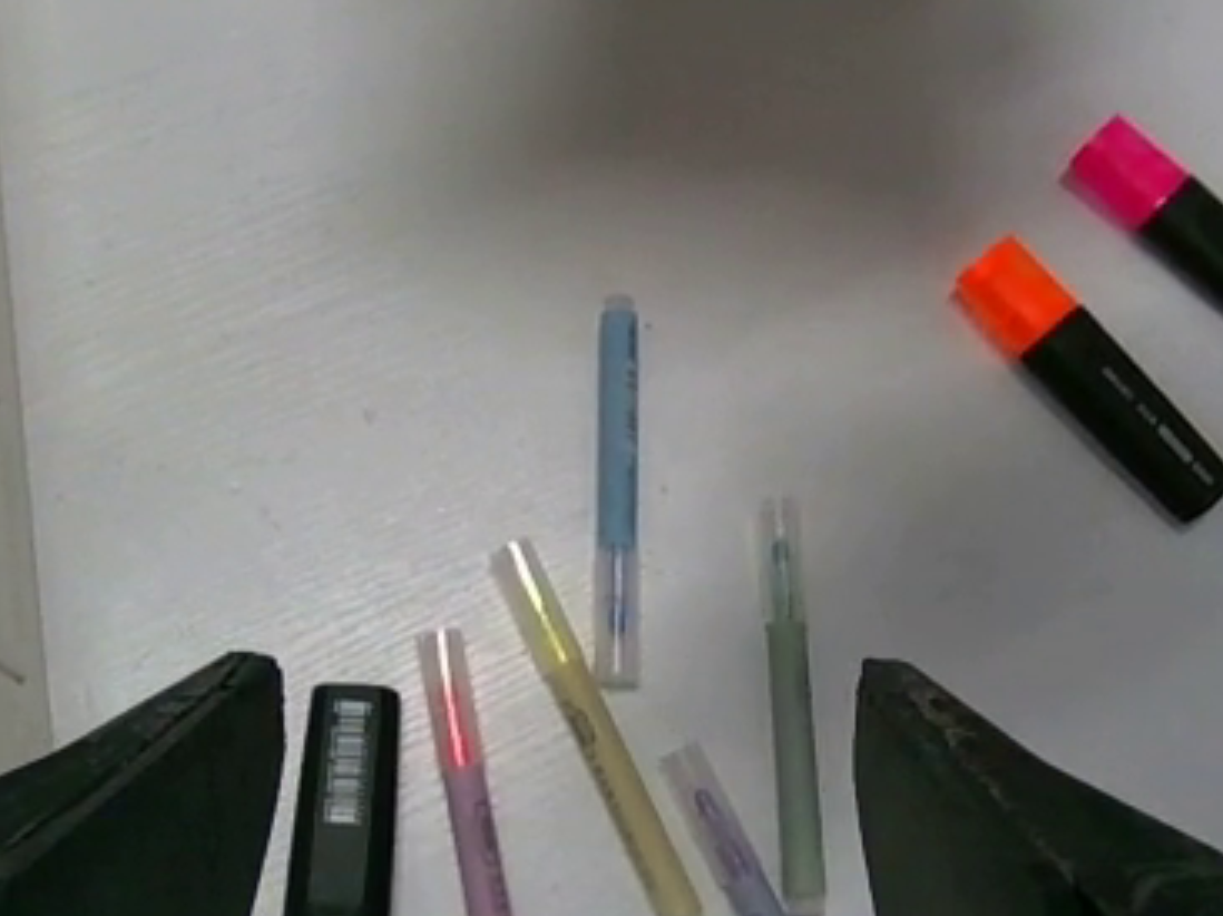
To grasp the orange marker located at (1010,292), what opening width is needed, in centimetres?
2.6 centimetres
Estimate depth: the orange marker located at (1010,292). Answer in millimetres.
410 millimetres
